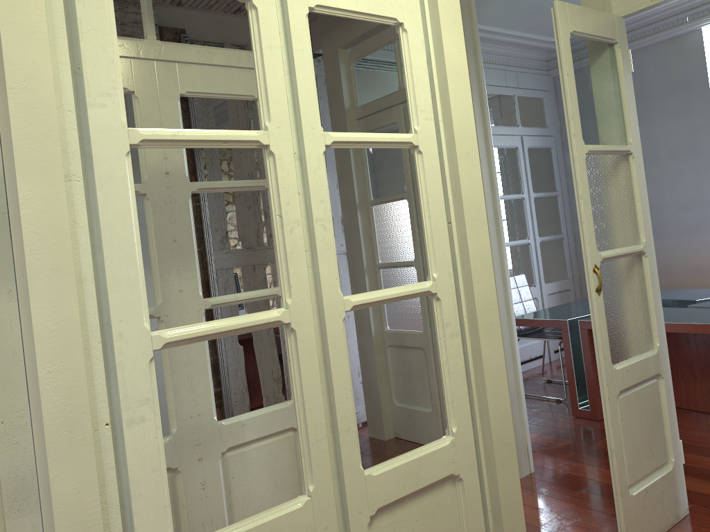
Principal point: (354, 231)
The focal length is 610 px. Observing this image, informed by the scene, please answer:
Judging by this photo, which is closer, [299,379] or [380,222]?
[299,379]

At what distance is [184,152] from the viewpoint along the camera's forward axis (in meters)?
2.28

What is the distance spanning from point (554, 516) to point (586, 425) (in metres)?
1.29

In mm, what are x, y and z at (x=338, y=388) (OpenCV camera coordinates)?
(-43, 397, 1556)

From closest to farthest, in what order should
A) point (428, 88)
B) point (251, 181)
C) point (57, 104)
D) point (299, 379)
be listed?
point (57, 104) → point (299, 379) → point (428, 88) → point (251, 181)

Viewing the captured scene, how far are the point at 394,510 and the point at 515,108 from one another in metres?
4.85

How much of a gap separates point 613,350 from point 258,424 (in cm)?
142

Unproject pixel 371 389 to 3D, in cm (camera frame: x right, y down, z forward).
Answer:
(11, 108, 419)

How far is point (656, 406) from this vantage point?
2594mm

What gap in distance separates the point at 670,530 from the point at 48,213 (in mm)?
2660

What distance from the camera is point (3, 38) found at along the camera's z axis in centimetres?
113

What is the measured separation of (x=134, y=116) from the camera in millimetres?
2185

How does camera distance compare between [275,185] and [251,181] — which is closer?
[275,185]

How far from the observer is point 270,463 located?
2378 millimetres

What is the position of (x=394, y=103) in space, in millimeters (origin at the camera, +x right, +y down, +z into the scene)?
(252, -811, 3883)

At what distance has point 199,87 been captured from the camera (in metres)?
2.33

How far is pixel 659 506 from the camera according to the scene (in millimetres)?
2510

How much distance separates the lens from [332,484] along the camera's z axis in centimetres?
152

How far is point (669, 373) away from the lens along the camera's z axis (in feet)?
8.73

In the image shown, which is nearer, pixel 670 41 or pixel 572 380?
pixel 572 380

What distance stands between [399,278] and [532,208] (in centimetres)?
238

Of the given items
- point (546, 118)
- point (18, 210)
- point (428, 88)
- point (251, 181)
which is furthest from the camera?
point (546, 118)

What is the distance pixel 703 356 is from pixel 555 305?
83.2 inches
